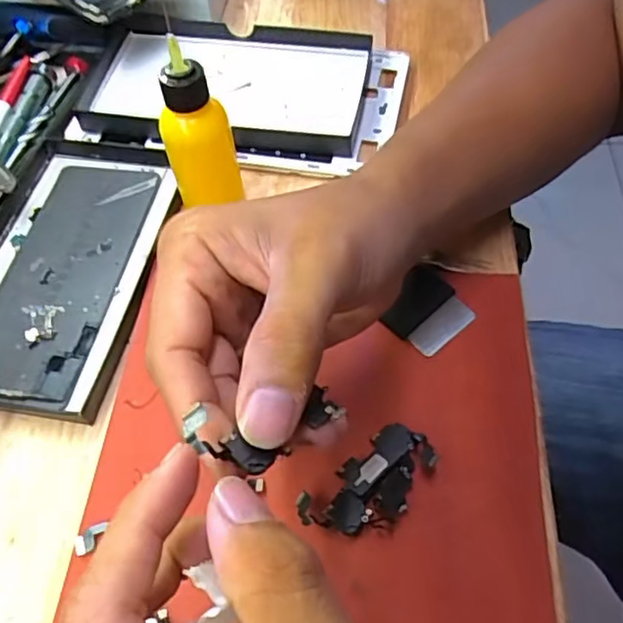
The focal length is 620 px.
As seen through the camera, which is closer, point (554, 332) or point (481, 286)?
point (481, 286)

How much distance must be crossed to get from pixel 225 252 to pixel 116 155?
0.703 ft

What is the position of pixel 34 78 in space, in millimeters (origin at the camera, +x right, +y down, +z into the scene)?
(-181, -152, 411)

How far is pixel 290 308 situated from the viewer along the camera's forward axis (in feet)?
0.60

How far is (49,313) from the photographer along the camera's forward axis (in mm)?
326

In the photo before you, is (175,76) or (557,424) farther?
(557,424)

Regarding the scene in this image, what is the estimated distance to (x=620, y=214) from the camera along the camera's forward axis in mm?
1095

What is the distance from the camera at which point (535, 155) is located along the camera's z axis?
0.32 m

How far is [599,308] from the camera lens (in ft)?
3.80

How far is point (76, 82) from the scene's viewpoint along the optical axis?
1.385ft

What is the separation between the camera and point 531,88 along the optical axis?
11.90 inches

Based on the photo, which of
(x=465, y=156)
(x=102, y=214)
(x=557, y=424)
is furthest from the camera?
(x=557, y=424)

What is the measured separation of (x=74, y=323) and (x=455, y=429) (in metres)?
0.20

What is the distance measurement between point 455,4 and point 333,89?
0.355 feet

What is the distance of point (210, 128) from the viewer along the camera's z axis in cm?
30.6

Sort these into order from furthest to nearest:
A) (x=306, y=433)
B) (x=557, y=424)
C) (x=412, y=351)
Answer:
(x=557, y=424)
(x=412, y=351)
(x=306, y=433)

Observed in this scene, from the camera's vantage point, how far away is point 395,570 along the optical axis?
0.814 ft

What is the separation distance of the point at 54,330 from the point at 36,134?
0.14 m

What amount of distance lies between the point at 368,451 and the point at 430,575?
0.06m

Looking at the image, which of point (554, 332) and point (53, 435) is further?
point (554, 332)

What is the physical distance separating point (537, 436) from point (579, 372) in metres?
0.16

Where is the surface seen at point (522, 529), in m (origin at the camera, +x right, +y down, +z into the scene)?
(0.090, 0.094, 0.260)

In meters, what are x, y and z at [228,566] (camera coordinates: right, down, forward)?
(-0.019, 0.059, 0.141)
